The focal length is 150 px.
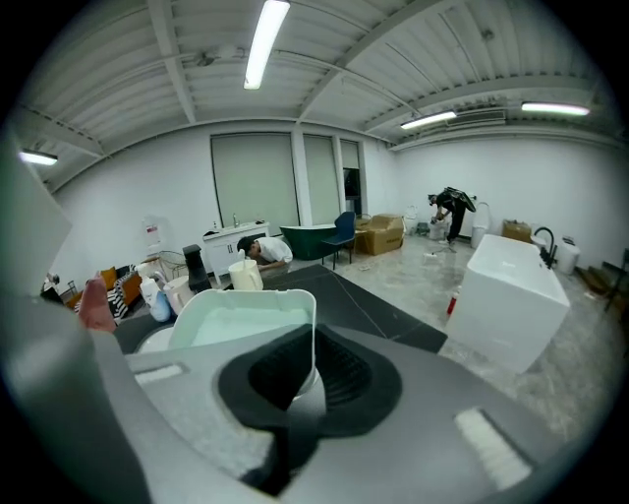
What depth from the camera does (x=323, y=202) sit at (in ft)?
10.845

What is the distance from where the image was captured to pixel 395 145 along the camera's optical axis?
3.661 meters

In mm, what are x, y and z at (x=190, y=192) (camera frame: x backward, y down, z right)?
(-1975, -990, -2151)

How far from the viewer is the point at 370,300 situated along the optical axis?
0.357 meters

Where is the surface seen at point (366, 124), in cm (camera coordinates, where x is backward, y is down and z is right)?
(-286.8, -307.2, 121.0)

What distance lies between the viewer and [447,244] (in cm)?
262.8

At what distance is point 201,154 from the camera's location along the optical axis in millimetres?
1919

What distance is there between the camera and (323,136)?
2.953 meters

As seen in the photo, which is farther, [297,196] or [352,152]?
[352,152]

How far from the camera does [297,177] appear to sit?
2832 mm

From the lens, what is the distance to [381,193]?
153.32 inches

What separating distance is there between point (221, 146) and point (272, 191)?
4.334 feet

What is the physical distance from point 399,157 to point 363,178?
65.20 inches

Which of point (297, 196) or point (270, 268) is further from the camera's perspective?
point (297, 196)

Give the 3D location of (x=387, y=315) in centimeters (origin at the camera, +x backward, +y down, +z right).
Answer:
(-29.8, 14.6, 16.0)

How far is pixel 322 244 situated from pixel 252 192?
1673 mm

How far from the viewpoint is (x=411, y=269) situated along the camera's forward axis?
1.930 m

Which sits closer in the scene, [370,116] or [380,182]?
[370,116]

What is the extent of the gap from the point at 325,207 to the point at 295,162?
118.0 centimetres

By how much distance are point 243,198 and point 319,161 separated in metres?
1.849

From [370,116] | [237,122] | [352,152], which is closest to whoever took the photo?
[237,122]

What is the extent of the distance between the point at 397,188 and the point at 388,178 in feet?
1.698

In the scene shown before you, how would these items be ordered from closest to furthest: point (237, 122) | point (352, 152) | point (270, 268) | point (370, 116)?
point (270, 268)
point (237, 122)
point (370, 116)
point (352, 152)
